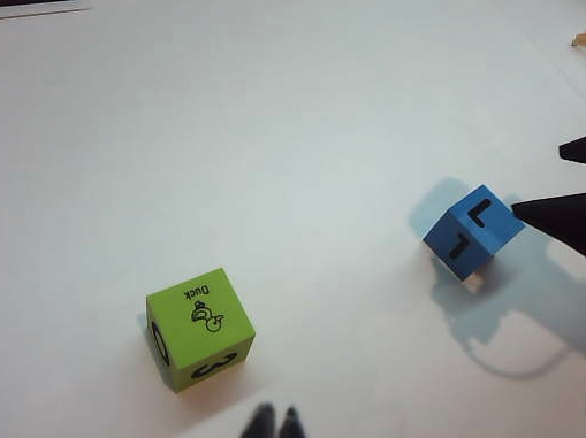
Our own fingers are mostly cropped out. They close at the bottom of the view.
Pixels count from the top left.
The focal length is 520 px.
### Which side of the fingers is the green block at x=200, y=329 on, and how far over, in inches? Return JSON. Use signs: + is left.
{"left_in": 2.8}

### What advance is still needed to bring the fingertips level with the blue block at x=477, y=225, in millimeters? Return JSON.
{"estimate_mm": 303}

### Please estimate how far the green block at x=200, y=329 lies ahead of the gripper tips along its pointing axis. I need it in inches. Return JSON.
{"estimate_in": 7.1}

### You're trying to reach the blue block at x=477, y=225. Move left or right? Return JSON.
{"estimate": "right"}

